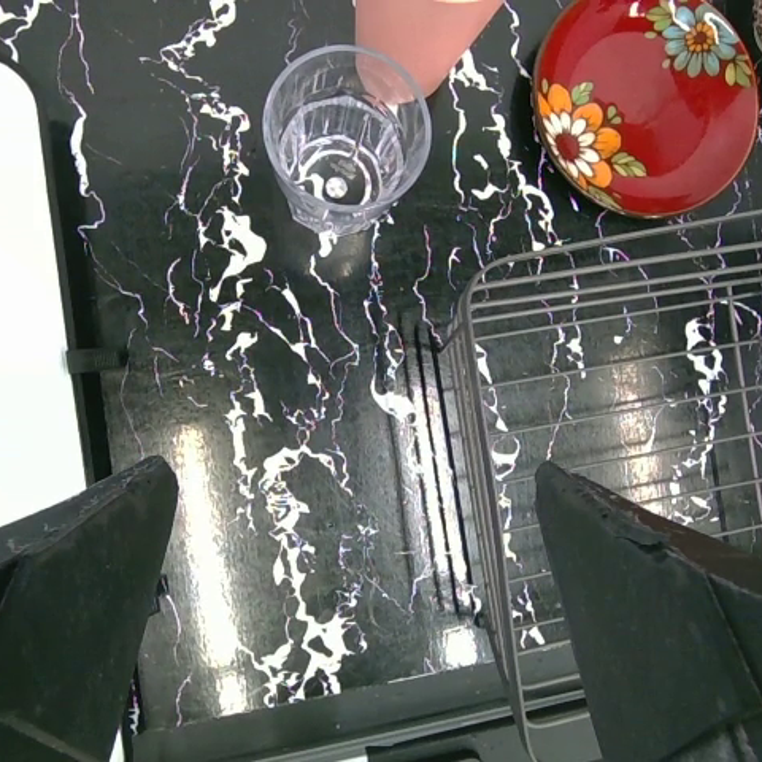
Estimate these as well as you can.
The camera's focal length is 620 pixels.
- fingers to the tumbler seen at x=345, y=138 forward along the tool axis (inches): 11
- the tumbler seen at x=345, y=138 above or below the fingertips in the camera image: above
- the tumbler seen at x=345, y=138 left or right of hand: left
